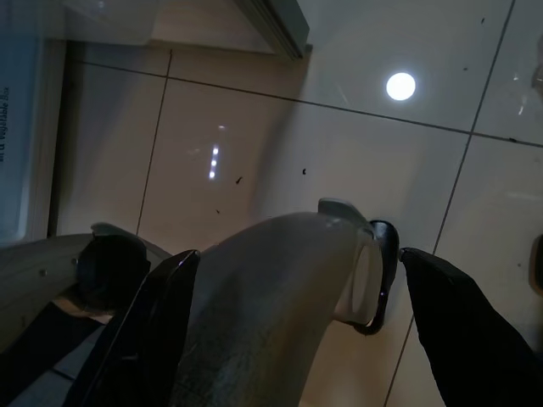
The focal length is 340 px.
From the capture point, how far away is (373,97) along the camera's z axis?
0.595 m

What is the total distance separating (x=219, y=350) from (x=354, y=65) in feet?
1.945

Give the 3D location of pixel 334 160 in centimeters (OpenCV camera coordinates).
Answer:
(11.3, -7.1, 61.9)

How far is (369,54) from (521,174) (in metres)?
0.309

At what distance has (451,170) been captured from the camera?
22.04 inches

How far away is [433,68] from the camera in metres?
0.565

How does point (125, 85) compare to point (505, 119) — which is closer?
point (505, 119)

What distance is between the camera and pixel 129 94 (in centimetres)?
77.7

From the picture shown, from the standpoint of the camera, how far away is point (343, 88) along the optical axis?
61.0cm

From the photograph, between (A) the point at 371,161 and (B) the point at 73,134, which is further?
(B) the point at 73,134

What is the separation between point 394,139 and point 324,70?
0.575ft

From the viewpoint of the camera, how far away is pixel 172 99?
0.734 m

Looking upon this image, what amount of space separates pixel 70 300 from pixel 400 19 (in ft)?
2.044

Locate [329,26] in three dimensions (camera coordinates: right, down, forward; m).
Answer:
(0.103, -0.310, 0.611)

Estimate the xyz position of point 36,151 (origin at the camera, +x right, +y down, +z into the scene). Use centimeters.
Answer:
(-52.9, -11.0, 76.9)

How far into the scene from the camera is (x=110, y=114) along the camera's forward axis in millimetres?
796

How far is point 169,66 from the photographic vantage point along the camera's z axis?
73.4 cm

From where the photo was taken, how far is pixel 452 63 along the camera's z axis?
0.556 metres

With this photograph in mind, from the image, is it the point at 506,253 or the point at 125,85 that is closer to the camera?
the point at 506,253

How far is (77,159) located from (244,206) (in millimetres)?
452
